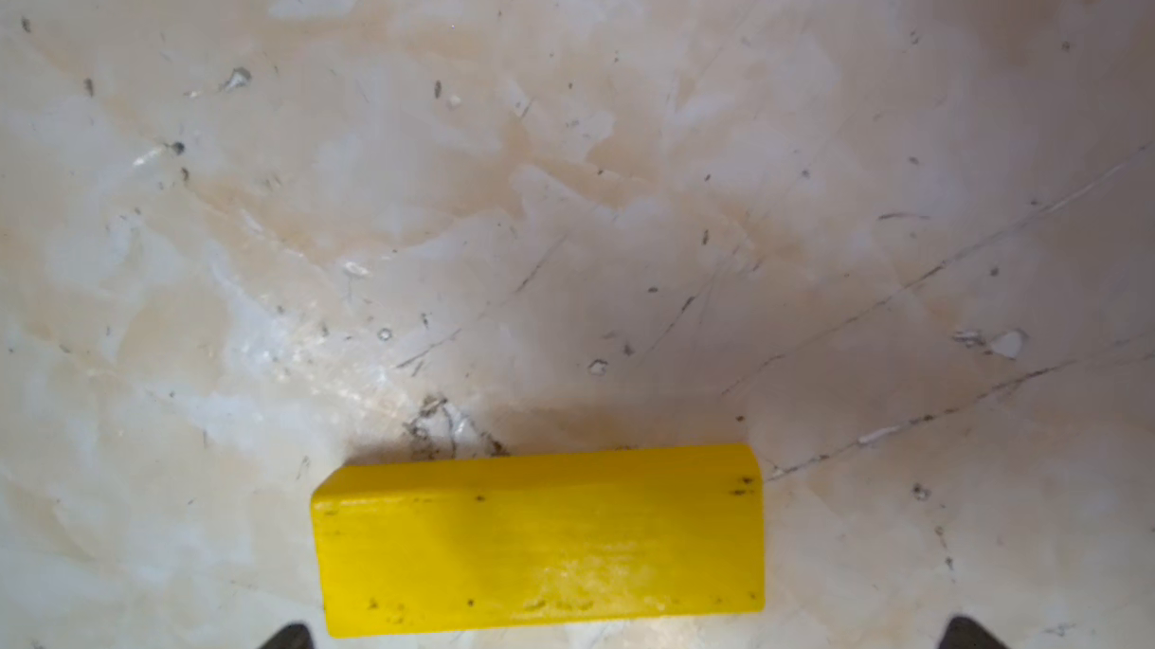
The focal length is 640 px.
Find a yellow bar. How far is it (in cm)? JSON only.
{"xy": [510, 541], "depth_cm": 12.9}
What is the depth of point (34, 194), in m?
0.13
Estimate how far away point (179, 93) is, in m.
0.13
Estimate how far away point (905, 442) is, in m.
0.14
